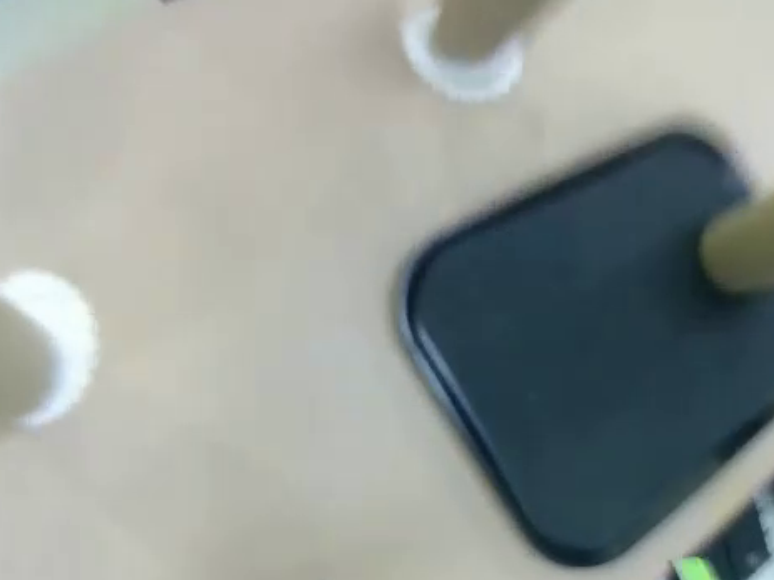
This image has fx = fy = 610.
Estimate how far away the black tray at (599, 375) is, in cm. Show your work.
Physical span ≈ 25.9 cm
Opposite edges: (538, 190), (693, 490)
Span in the image = √((693 − 538)² + (490 − 190)²) = 338 px
Depth = focal length × physical span / span in the image = 610 × 25.9 / 338 = 46.7 cm
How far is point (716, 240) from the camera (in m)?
0.45
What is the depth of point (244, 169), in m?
0.38
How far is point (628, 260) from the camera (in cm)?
45.8
